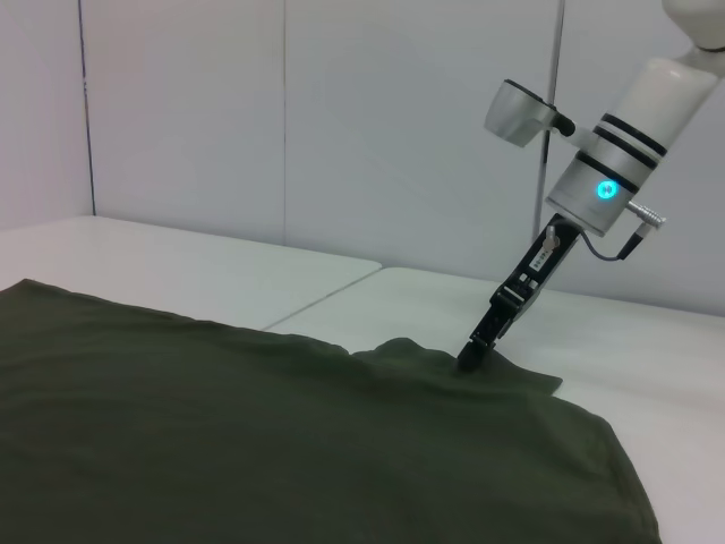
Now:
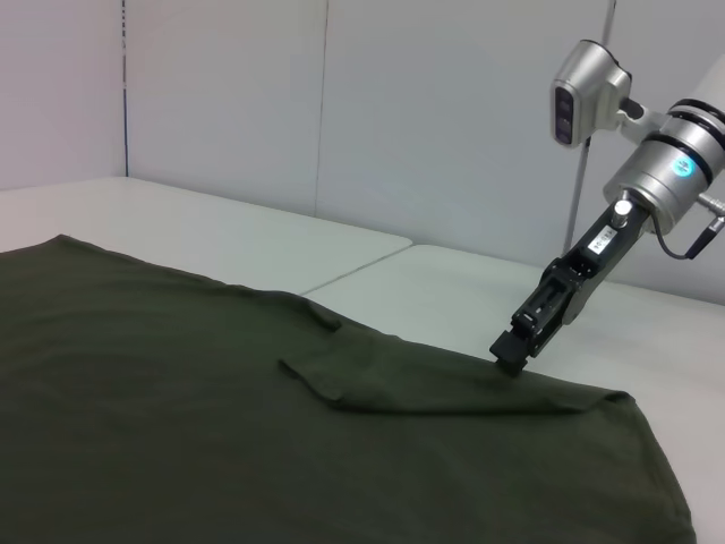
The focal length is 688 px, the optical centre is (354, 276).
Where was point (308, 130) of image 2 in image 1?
[273, 160]
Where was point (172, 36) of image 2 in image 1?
[133, 75]
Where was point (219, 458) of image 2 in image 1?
[187, 499]
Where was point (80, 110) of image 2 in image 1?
[44, 152]
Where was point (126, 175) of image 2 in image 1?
[93, 213]
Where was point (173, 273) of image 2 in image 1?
[141, 311]
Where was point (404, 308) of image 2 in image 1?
[374, 333]
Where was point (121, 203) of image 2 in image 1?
[88, 243]
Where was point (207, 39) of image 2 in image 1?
[168, 75]
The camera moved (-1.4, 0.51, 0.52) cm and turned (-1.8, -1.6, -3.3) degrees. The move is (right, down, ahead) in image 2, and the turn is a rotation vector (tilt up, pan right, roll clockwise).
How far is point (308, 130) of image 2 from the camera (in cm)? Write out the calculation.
Match in image 1: (273, 160)
Lens distortion: small
With the camera's turn undone = (273, 160) rotated by (1.8, 1.6, 3.3) degrees = (299, 134)
Disparity in x = 299 - 308 = -9 px, too small to triangulate
Depth by eye ~ 101.8 cm
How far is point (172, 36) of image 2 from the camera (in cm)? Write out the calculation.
Match in image 1: (133, 75)
Lens distortion: small
With the camera's turn undone = (133, 75) rotated by (1.8, 1.6, 3.3) degrees = (164, 41)
Disparity in x = 164 - 172 = -8 px, too small to triangulate
Depth by eye ~ 109.1 cm
